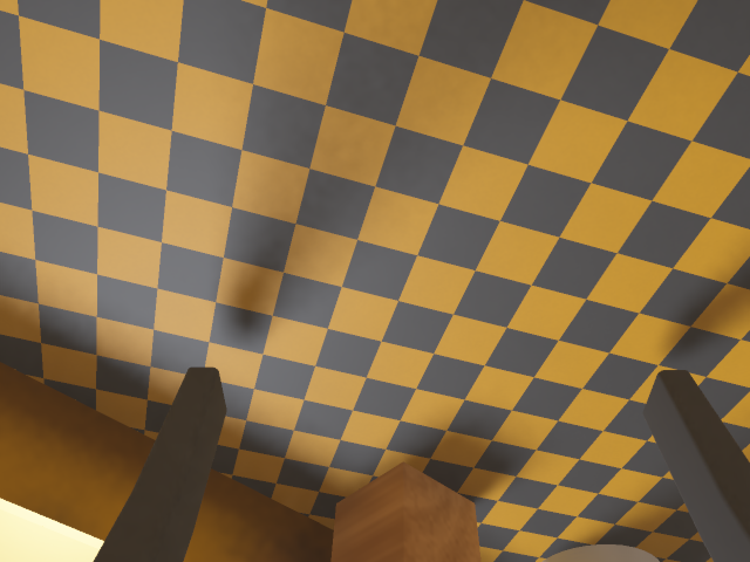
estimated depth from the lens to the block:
15.0 cm
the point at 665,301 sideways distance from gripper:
4.8 cm right
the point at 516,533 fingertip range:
8.2 cm
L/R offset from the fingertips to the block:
0.5 cm left
